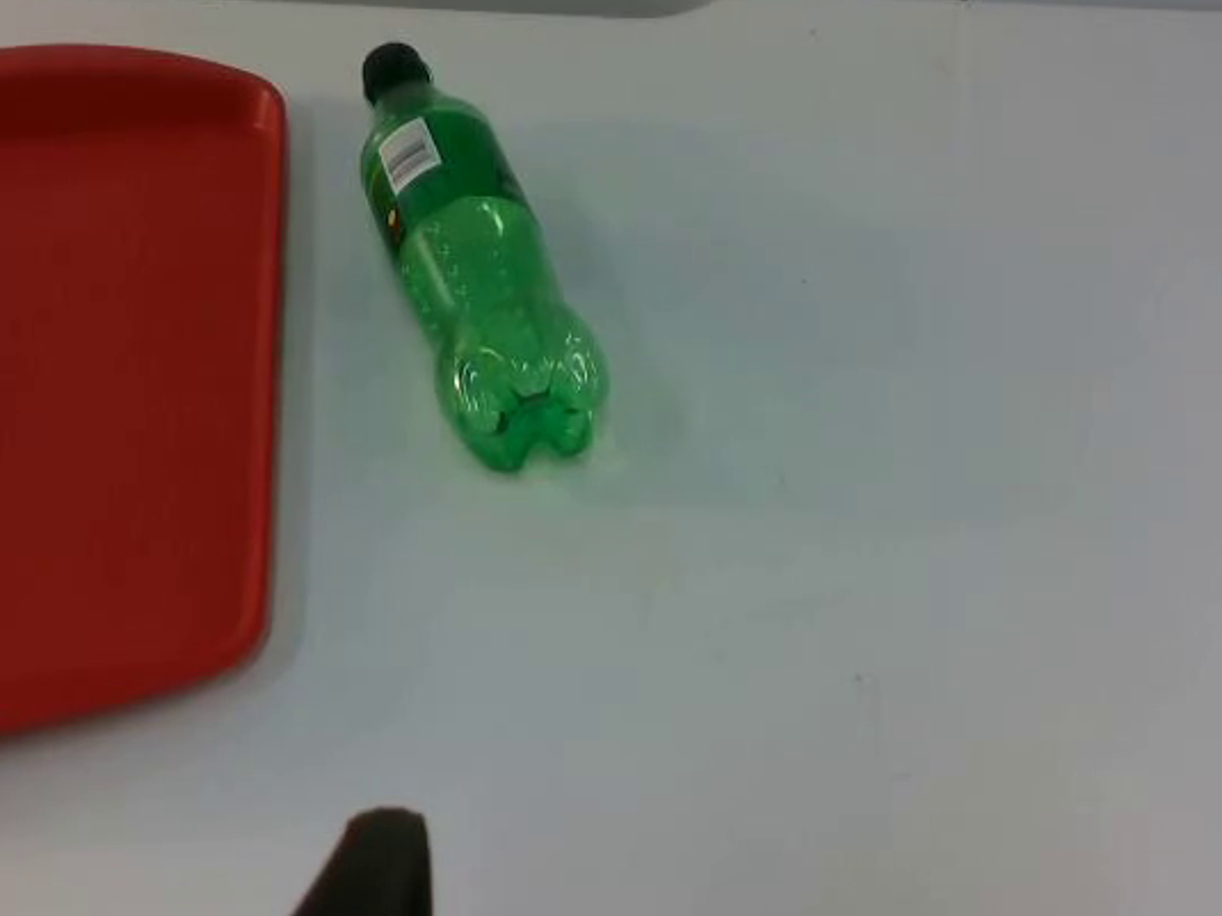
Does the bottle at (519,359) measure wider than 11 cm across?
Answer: No
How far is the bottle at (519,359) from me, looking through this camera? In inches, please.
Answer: It's 19.2 in away.
